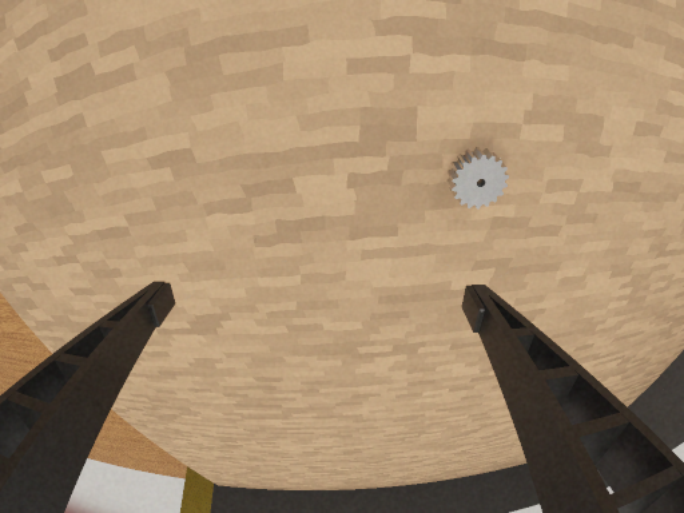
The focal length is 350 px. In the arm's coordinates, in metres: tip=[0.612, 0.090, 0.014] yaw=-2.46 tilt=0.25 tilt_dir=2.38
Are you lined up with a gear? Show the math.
Gear: at (477, 178)
Going straight down, the gripper lands at: (321, 156)
Offset right in the image ≈ 0.092 m
Offset up in the image ≈ -0.008 m
Image right, in the arm's axes = (cos(yaw), sin(yaw)) = (cos(-2.46), sin(-2.46)) = (-0.777, -0.630)
Image up, in the arm's axes = (-sin(yaw), cos(yaw)) = (0.630, -0.777)
Move = offset right × image right + offset up × image up = 0.092 × (-0.777, -0.630) + (-0.008) × (0.630, -0.777) = (-0.077, -0.052) m
Goal = tip + move = (0.612, 0.090) + (-0.077, -0.052) = (0.535, 0.038) m
Distance to move = √((-0.077)² + (-0.052)²) = 0.093 m
Lined up (within 0.02 m)? 0.093 ≥ 0.02, so no
